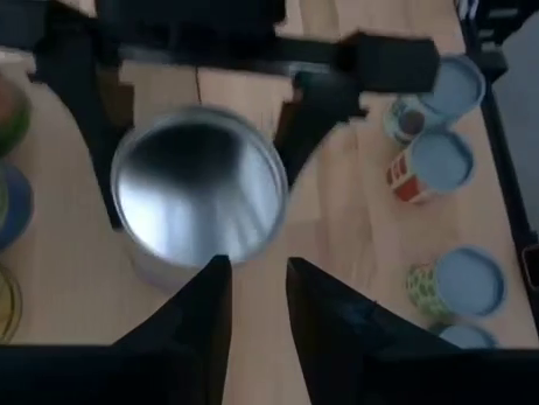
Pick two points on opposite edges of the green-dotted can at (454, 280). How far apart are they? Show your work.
True span ≈ 5.6 cm
Edges: (453, 250), (457, 314)
Span in the image = √((457 - 453)² + (314 - 250)²) = 64 px
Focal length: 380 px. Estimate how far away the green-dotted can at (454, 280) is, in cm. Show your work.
Distance = focal length × true span / span in the image = 380 × 5.6 / 64 = 33.2 cm
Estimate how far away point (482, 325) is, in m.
0.38
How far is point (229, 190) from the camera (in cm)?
16.6
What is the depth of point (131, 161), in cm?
15.5
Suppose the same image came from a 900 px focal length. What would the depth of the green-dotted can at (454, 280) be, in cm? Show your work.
Distance = focal length × true span / span in the image = 900 × 5.6 / 64 = 78.8 cm
